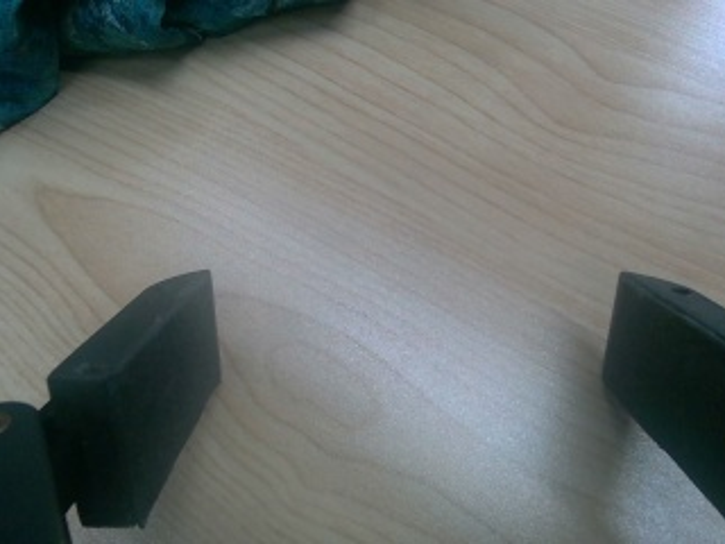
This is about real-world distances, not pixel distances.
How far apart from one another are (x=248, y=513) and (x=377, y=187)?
0.078 meters

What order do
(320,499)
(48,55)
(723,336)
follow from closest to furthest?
1. (723,336)
2. (320,499)
3. (48,55)

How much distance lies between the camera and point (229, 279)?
0.370 ft

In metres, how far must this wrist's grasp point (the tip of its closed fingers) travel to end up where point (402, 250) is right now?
0.012

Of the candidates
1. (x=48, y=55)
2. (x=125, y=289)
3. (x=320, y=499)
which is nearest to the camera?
(x=320, y=499)

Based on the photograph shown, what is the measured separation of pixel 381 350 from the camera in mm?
105

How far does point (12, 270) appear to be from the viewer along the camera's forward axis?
0.114m

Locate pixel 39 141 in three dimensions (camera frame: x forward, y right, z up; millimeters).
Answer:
(132, -87, 35)

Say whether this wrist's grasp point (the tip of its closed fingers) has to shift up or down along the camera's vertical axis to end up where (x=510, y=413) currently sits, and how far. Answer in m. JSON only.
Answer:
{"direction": "down", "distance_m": 0.022}

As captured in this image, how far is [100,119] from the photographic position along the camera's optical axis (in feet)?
0.446

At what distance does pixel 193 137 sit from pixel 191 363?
0.250ft

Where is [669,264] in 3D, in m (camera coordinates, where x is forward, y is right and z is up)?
(0.114, 0.072, 0.002)

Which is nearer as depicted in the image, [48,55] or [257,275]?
[257,275]

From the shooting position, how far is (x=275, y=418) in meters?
0.098

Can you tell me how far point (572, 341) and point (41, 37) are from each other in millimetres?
154

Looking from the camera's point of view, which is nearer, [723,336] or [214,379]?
[723,336]

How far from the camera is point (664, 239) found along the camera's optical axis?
0.117 meters

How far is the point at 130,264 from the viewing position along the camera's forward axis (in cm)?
11.5

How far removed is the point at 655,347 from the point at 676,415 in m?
0.010

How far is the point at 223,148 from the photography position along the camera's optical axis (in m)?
0.131

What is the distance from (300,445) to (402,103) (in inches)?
3.73

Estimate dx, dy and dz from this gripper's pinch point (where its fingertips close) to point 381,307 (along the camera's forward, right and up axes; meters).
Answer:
(-0.003, -0.006, -0.001)

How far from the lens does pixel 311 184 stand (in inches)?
4.94

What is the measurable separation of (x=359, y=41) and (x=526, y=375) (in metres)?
0.110

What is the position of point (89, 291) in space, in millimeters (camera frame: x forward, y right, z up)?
(111, -62, -4)

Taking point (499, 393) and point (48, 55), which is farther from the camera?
point (48, 55)

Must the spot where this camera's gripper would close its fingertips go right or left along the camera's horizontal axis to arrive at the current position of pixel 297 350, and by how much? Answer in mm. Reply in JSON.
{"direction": "left", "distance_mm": 24}
